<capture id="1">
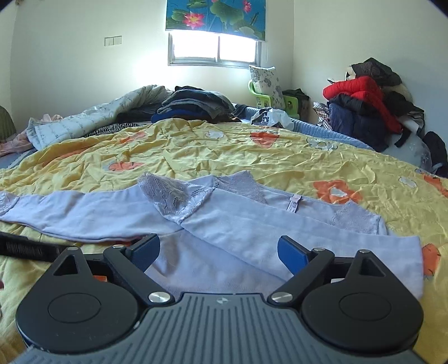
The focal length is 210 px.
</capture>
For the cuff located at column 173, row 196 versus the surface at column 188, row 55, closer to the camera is the cuff located at column 173, row 196.
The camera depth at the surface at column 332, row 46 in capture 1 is 1.78 meters.
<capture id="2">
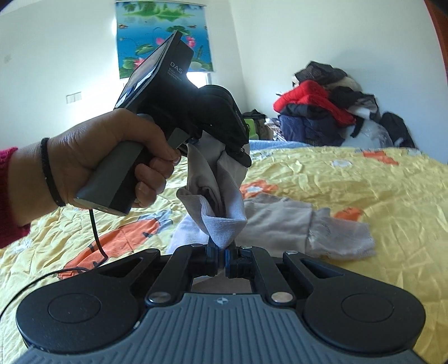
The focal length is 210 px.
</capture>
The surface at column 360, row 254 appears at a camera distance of 0.19 meters.
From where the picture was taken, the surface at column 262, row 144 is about 0.88 meters away.
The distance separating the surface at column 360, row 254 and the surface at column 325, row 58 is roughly 2.27 meters.
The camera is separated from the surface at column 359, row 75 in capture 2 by 1.47 meters.
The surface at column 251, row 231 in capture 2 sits 0.27 meters from the camera.
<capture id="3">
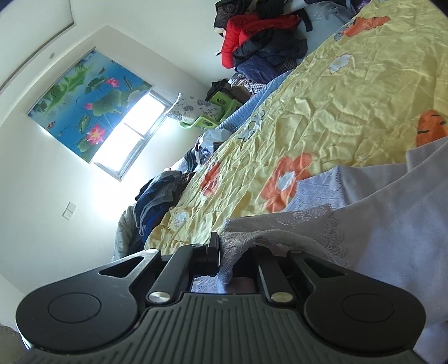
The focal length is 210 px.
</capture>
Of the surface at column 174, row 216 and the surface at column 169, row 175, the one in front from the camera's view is the surface at column 174, row 216.
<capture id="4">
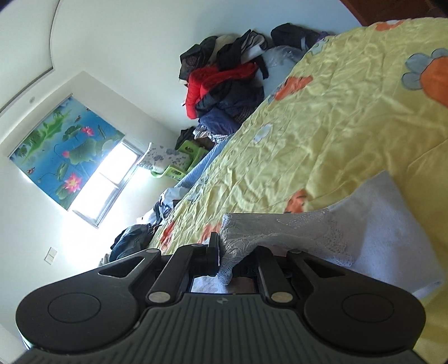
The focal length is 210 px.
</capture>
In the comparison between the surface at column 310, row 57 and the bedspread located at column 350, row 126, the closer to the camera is the bedspread located at column 350, row 126.
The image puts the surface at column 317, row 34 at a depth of 1.17 meters.
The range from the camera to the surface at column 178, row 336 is 0.04 meters.
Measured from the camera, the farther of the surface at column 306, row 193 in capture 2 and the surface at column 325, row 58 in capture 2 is the surface at column 325, row 58 in capture 2.
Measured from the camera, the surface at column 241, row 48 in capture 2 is 2.57 meters away.
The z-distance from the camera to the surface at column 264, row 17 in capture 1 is 1.94 meters.
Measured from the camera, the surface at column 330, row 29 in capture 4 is 1.20 meters away.
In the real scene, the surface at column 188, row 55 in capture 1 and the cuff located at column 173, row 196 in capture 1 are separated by 2.16 meters, point to point.
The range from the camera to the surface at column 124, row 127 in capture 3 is 2.15 meters.
